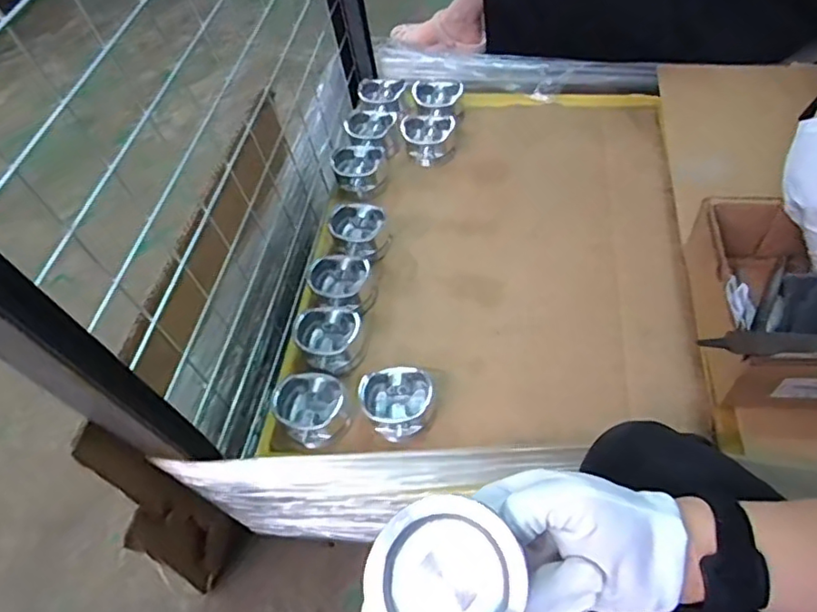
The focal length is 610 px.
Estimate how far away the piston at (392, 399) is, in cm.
65.8
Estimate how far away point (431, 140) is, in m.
0.89
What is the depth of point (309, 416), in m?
0.64
